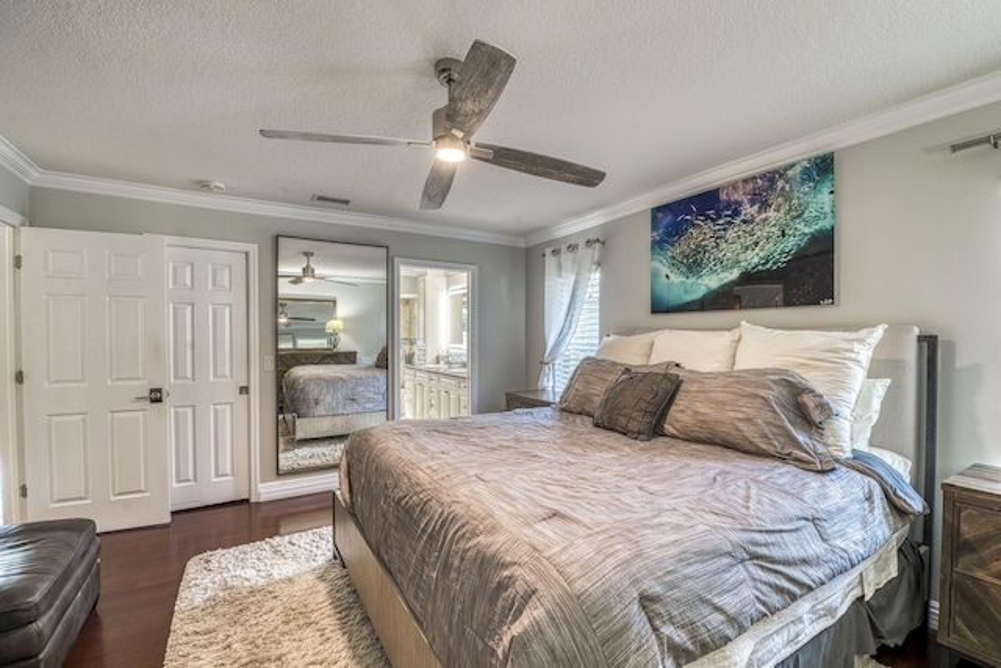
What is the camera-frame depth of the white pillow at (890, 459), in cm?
201.9
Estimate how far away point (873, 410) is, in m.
2.072
